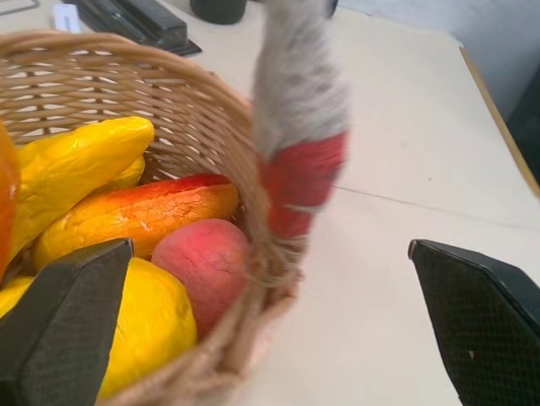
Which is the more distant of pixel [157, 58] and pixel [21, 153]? pixel [157, 58]
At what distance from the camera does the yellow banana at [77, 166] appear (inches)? 7.8in
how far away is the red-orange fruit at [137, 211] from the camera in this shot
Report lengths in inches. 8.4in
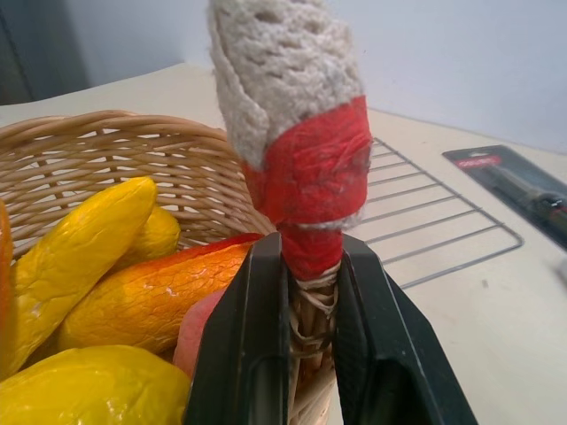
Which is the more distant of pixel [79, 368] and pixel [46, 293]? pixel [46, 293]
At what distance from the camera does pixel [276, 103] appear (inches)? 2.2in
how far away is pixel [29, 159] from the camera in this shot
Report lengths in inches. 7.1in
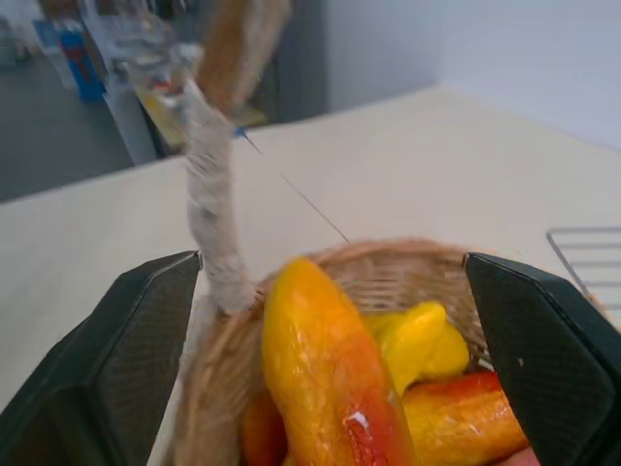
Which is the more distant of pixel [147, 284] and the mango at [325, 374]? the mango at [325, 374]
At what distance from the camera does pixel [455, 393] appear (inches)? 7.5in
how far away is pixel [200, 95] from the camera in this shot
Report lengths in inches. 4.1in
